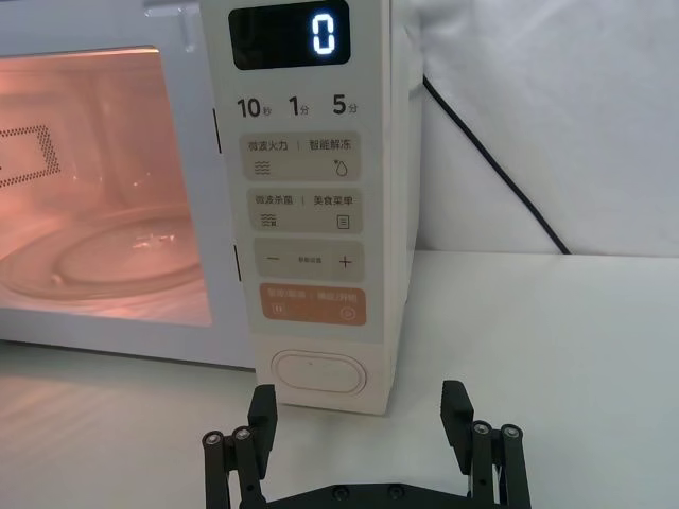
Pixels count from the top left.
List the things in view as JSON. ["microwave", "glass turntable", "control panel", "digital display", "black cable", "white surface", "gripper"]
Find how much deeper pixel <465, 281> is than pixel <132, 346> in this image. about 0.141m
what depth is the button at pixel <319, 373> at about 0.247m
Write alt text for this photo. A white microwave with a lit interior stands on a white surface in front of a black robot gripper.
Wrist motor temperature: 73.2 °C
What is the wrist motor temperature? The wrist motor temperature is 73.2 °C.
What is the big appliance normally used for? Heating food
